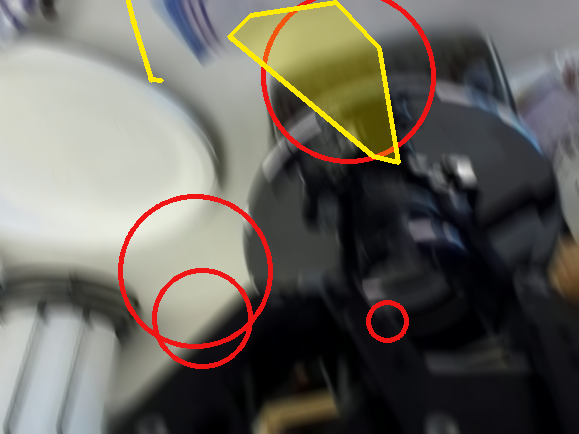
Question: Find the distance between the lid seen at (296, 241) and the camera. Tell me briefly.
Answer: 20.5 centimeters, roughly.

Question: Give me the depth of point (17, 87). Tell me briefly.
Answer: Point (17, 87) sits about 32.1 centimeters away.

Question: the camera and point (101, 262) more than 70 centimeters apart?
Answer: nope

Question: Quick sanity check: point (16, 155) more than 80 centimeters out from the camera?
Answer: nope

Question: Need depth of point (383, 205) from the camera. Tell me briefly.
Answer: 18.3 centimeters from the camera.

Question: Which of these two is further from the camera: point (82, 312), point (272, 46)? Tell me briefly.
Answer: I'd go with point (82, 312).

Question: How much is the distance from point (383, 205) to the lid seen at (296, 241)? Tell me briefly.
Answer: Estimated: 4.5 centimeters.

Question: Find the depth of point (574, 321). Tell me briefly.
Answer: Roughly 9.6 centimeters from the viewpoint.

